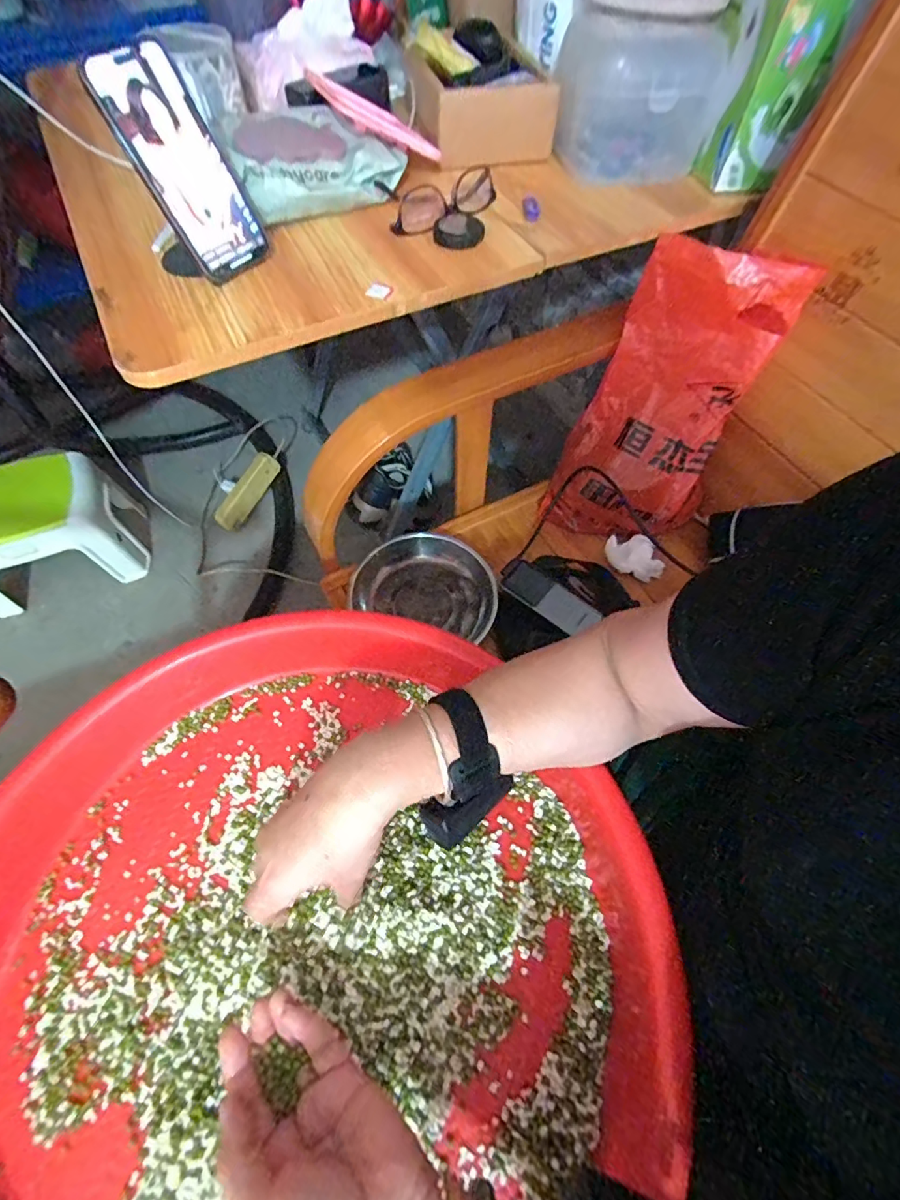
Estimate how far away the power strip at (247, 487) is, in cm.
112.5
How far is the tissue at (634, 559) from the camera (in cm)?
68.3
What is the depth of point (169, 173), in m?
0.44
